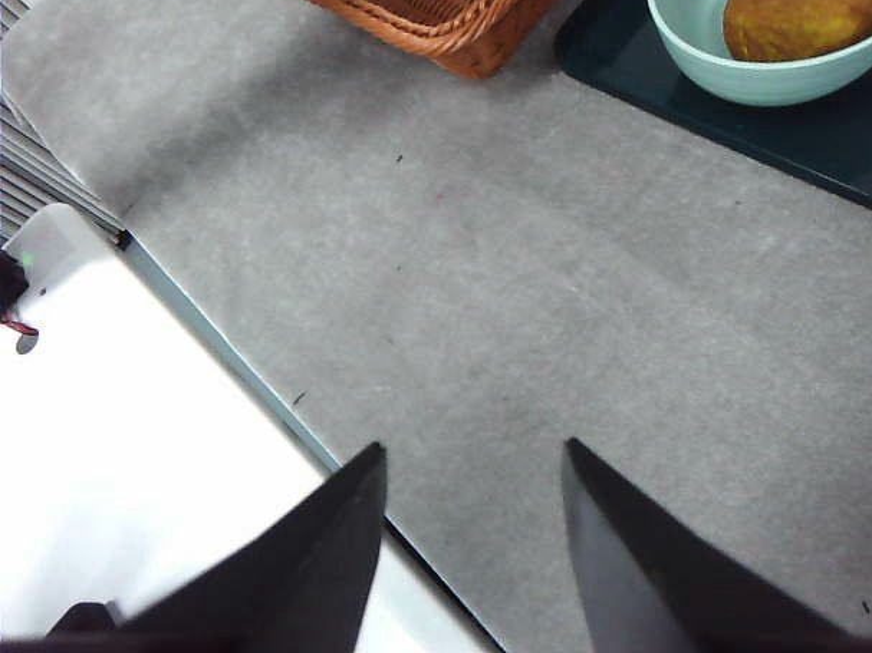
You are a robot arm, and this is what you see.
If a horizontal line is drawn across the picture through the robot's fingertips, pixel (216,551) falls below it.
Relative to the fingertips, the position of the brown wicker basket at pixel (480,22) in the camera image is higher.
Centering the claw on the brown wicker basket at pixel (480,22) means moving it 0.5cm right and 8.8cm up.
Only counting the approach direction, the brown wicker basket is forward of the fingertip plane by 26.6cm.
